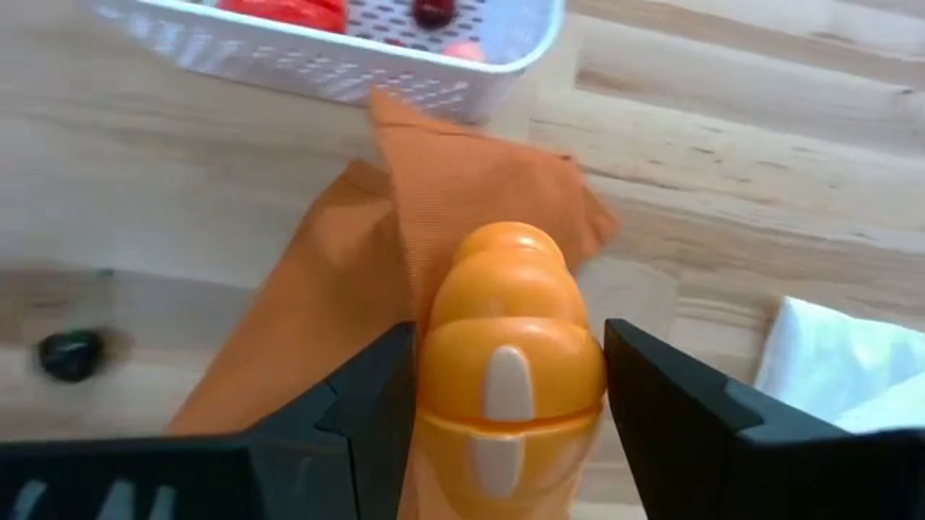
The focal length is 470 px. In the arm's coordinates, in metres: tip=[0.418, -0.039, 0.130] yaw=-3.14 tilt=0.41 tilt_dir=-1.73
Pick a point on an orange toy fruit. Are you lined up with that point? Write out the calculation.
Orange toy fruit: pixel (506, 363)
Going straight down, the gripper lands at: (518, 339)
Gap right in the image ≈ -0.006 m
Gap up in the image ≈ -0.002 m
Image right, in the arm's axes = (cos(yaw), sin(yaw)) = (cos(-3.14), sin(-3.14)) = (-1.000, -0.002)
Image up, in the arm's axes = (-sin(yaw), cos(yaw)) = (0.002, -1.000)
Move = gap right × image right + gap up × image up = -0.006 × (-1.000, -0.002) + (-0.002) × (0.002, -1.000) = (0.006, 0.002) m
New position = tip + move = (0.418, -0.039) + (0.006, 0.002) = (0.424, -0.037) m
Length of the move = √(0.006² + 0.002²) = 0.006 m
Lined up (within 0.02 m)? 0.006 < 0.02, so yes
